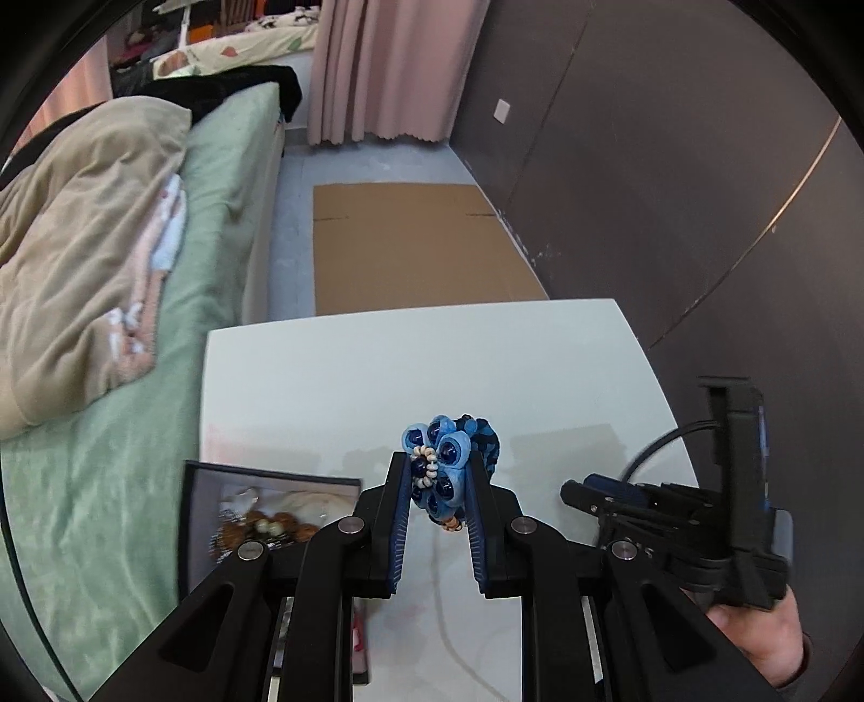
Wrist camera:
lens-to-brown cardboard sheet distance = 37.9 inches.
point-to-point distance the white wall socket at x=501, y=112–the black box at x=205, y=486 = 55.4 inches.
